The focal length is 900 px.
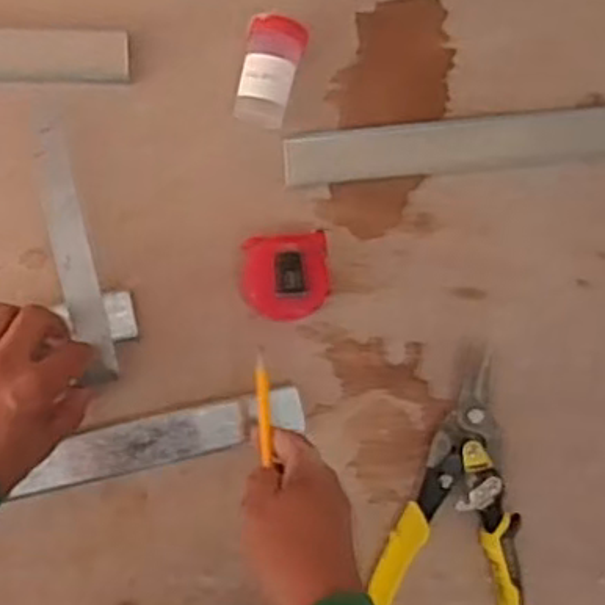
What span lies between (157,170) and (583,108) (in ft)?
1.08

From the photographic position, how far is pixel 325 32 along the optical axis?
2.270ft

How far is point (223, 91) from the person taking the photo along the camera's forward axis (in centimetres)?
66.7

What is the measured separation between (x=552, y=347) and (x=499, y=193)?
12.5 cm

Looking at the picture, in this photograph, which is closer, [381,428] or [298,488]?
[298,488]

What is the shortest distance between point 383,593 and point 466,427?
13.8 cm

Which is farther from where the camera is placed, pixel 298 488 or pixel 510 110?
pixel 510 110

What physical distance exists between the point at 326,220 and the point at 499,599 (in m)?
0.31

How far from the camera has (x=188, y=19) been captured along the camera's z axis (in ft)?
2.24

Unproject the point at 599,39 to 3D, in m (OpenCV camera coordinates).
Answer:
(0.224, -0.197, 0.724)

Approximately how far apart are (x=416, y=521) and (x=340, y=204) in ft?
0.80

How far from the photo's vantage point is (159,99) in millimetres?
662

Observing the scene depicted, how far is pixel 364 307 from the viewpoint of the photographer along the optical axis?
68.7 centimetres

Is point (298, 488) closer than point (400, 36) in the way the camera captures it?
Yes

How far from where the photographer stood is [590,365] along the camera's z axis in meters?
0.72

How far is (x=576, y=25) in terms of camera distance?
724mm

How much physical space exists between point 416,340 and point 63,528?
297mm

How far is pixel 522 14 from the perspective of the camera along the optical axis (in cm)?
72.0

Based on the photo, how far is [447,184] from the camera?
0.70 m

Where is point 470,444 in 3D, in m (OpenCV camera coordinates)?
(0.125, 0.106, 0.675)

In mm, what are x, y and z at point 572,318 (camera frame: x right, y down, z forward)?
(207, 14, 712)
